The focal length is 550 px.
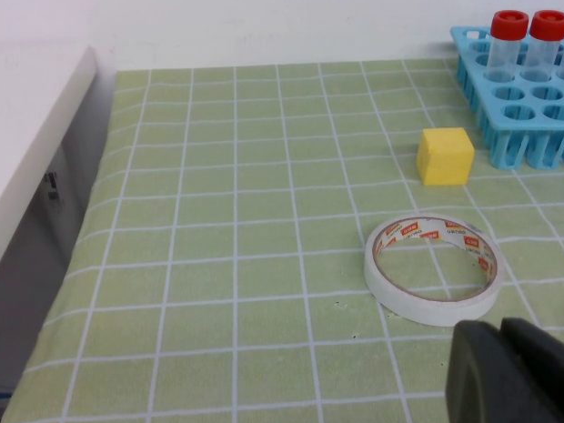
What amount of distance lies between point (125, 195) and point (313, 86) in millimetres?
279

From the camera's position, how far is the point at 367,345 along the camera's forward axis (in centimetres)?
37.7

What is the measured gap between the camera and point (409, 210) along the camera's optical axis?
0.49 metres

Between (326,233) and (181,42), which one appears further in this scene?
(181,42)

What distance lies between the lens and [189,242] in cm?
46.3

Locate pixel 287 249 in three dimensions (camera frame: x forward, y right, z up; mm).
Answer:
(454, 5, -32)

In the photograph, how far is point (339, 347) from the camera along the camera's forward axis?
1.231 feet

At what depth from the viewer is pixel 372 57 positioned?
0.71m

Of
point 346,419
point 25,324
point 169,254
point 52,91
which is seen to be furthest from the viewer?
point 25,324

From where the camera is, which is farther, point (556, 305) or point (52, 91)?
point (52, 91)

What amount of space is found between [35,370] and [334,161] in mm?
326

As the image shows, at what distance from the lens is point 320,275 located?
0.43 metres

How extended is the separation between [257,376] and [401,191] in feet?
0.78

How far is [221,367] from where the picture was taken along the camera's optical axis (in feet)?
1.20

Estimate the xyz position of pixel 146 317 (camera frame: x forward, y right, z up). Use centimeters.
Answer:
(39.9, -9.7, -7.6)

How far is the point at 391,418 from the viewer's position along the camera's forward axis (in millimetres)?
335

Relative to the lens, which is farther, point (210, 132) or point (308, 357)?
point (210, 132)

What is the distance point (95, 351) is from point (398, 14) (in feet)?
1.72

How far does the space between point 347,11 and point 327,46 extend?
0.159 feet

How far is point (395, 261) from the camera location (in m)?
0.44

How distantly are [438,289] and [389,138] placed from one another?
8.63 inches

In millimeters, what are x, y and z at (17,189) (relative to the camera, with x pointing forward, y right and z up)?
(468, -220, 18)

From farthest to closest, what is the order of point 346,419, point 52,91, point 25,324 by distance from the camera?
point 25,324 > point 52,91 > point 346,419
